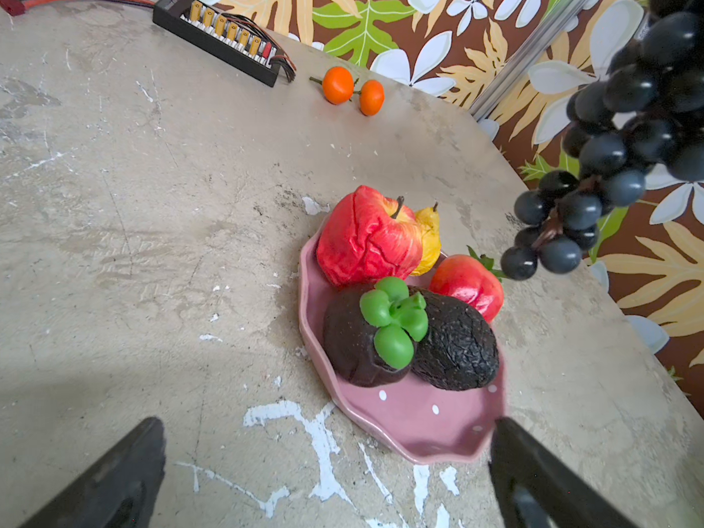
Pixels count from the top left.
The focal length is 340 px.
Question: How much distance separates the camera from the black gadget located at (224, 35)?
Answer: 369 millimetres

Question: For this image, determine the depth of the bumpy dark avocado located at (457, 340).
Answer: 227 millimetres

Question: camera to the red apple located at (364, 236) distance pls
Answer: 222 millimetres

Question: please estimate depth for the smaller red fruit located at (468, 282)
Answer: 285 millimetres

Question: Can you estimate how far the fruit bowl located at (417, 429) is from the black gadget located at (224, 35)?
Answer: 421 millimetres

Question: Range to the surface at (651, 225)?
Answer: 621 millimetres

